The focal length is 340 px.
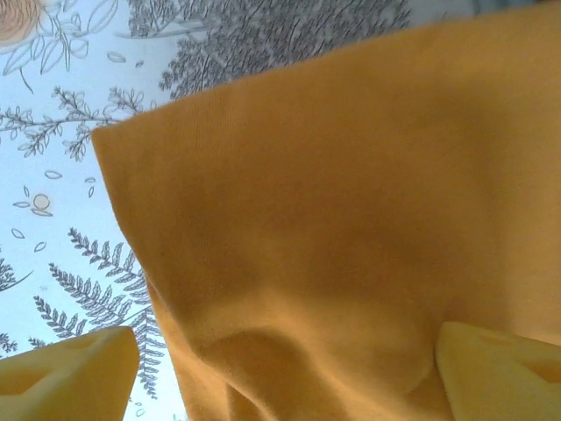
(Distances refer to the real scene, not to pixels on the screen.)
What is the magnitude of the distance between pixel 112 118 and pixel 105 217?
0.154 feet

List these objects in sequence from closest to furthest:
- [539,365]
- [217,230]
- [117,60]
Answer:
[539,365] < [217,230] < [117,60]

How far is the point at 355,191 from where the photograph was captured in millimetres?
103

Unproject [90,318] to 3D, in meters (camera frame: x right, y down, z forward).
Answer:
(-0.094, 0.053, 0.166)

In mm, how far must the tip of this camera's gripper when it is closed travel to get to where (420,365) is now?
38

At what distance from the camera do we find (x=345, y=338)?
9.6 cm

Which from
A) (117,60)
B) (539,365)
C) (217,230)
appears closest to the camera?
(539,365)

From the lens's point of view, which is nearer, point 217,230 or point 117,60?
point 217,230

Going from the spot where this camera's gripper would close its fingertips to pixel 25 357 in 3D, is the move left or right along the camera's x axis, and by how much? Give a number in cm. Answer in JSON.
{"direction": "left", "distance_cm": 5.7}

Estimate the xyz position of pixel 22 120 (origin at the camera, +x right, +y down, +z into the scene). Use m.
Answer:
(-0.123, -0.042, 0.160)

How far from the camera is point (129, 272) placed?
0.539ft

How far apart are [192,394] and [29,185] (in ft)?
0.41

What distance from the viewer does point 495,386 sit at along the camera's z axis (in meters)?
0.07

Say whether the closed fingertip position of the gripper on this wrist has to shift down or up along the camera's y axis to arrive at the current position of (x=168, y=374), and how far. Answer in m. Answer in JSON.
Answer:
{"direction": "down", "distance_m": 0.046}

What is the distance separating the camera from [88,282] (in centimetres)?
16.5

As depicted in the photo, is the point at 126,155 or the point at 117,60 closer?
the point at 126,155

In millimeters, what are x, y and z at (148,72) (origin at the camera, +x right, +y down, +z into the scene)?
(-63, -65, 159)

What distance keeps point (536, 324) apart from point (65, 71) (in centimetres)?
21.5

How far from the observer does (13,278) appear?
16.4cm

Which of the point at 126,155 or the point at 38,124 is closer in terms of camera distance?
the point at 126,155

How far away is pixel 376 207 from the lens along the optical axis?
4.04 inches

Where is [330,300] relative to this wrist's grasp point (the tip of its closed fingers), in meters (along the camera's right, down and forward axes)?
(0.012, -0.010, 0.003)

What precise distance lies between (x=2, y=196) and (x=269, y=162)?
144 millimetres

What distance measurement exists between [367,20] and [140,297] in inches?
6.71

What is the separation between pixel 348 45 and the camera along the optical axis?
0.16m

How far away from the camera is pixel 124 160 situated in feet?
0.33

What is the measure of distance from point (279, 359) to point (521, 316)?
0.253 ft
